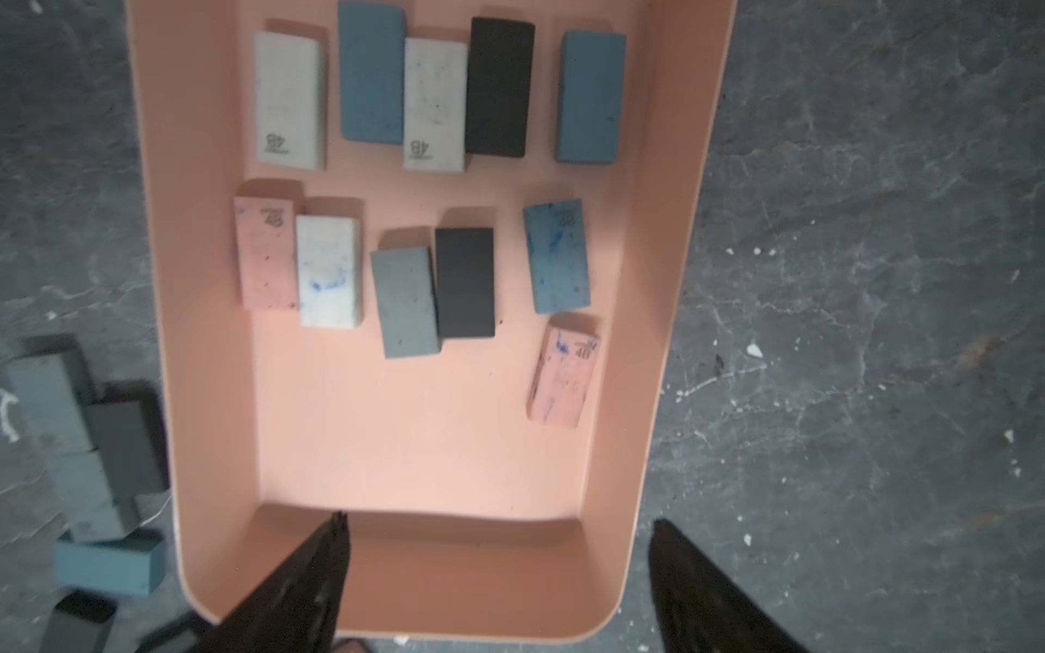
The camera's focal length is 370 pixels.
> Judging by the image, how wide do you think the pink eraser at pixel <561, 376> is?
Around 27 mm, I'd say.
